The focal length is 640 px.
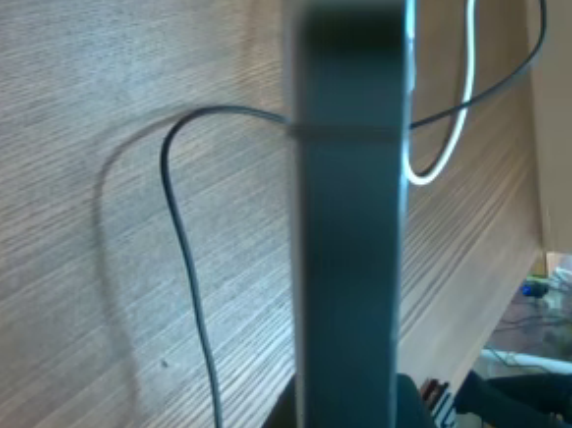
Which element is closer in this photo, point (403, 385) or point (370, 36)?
point (370, 36)

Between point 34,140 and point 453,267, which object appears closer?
point 34,140

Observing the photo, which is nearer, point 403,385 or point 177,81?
point 403,385

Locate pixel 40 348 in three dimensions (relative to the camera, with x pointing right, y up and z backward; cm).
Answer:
(-11.4, -6.3, -31.7)

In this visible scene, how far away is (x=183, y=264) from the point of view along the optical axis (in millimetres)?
382

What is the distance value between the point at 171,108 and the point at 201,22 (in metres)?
0.056

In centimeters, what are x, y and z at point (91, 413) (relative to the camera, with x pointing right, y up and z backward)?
(-9.8, -10.1, -34.3)

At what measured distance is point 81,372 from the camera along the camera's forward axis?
1.100 feet

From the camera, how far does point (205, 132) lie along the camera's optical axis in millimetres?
384

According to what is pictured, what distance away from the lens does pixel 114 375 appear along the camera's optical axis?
0.351 metres

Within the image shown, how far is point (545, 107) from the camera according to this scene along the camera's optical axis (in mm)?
838

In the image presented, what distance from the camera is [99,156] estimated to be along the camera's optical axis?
1.089ft

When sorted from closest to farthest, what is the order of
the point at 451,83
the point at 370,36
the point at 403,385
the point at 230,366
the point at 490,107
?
the point at 370,36, the point at 403,385, the point at 230,366, the point at 451,83, the point at 490,107

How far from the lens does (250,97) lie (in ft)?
1.350

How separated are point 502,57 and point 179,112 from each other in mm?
514

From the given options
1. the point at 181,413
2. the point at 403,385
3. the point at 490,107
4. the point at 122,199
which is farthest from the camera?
the point at 490,107

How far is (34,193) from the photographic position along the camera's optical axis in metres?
0.307

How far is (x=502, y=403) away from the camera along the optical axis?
1.527 m

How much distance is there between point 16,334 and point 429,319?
0.433m

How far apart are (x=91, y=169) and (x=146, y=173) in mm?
33

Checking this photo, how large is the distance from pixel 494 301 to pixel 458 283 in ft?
0.380

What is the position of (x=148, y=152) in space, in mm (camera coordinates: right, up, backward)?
(-73, 34, -354)

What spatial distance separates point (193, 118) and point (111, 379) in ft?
0.490
